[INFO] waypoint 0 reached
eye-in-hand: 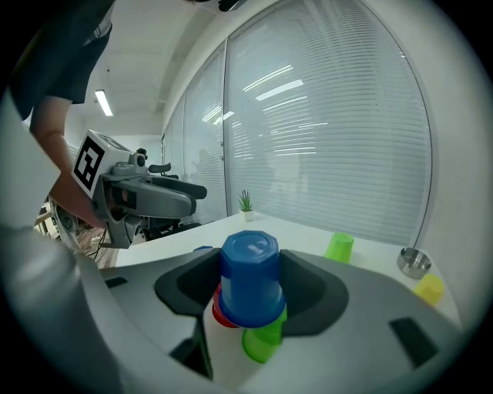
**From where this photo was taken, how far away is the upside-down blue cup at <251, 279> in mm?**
74 mm

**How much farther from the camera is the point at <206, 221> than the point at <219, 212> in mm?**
234 mm

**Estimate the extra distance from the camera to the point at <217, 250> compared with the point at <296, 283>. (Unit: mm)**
21 mm

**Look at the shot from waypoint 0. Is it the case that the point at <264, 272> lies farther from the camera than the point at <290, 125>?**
no

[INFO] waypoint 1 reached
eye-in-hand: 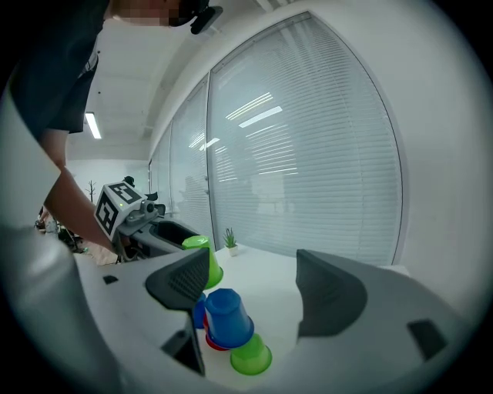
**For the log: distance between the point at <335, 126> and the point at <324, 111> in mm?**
82 mm

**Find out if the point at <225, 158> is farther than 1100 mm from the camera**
no

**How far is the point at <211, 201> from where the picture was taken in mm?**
847 mm

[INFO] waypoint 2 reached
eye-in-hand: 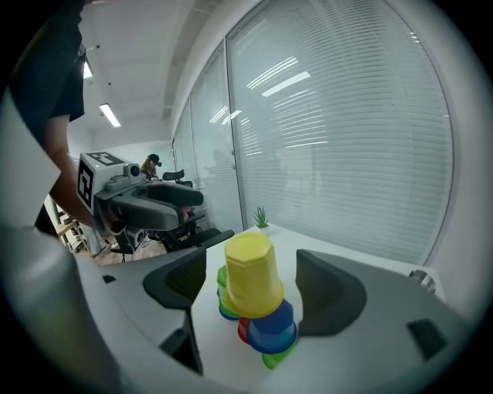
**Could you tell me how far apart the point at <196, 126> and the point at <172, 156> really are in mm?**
2972 mm

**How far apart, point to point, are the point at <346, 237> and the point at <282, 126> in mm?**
567 mm

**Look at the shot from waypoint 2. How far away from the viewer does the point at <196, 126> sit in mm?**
1323 mm

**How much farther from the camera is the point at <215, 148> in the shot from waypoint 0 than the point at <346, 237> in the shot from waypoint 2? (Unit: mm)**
482 mm

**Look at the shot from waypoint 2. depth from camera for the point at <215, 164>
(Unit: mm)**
1058 mm

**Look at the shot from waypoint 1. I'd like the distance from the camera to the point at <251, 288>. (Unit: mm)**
297 mm

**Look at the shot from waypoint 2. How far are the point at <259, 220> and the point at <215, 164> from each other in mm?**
773 mm

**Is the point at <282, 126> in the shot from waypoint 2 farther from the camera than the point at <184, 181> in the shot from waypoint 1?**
no

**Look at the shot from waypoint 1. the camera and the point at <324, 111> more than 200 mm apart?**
yes

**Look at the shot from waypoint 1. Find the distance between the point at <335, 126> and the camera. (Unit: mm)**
363 mm

